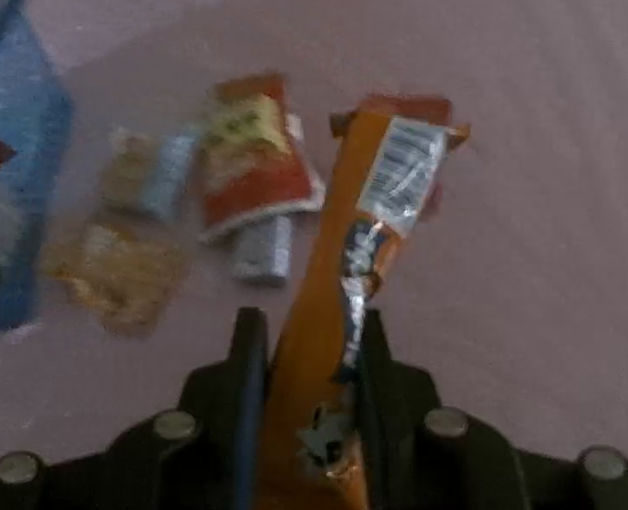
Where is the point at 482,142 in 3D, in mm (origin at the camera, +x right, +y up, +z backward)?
(103, 66, -304)

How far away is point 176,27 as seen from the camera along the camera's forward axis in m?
0.409

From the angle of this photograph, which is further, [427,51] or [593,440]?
[427,51]

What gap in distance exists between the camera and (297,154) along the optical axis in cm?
30.4

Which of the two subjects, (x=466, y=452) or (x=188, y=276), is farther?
(x=188, y=276)

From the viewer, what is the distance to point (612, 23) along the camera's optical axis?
1.077 ft

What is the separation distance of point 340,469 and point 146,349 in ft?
0.704

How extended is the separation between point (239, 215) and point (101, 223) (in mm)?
106

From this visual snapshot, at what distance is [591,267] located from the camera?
25.8 cm

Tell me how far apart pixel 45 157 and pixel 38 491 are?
0.314m

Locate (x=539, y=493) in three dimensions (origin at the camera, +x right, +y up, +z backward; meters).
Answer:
(0.032, -0.036, -0.066)

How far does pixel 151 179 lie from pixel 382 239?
0.824 ft

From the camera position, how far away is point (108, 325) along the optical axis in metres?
0.297

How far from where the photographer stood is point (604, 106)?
299mm

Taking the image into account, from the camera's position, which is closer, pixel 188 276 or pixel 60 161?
pixel 188 276

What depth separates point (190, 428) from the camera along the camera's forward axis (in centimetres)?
7.9

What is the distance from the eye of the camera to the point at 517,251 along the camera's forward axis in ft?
0.888
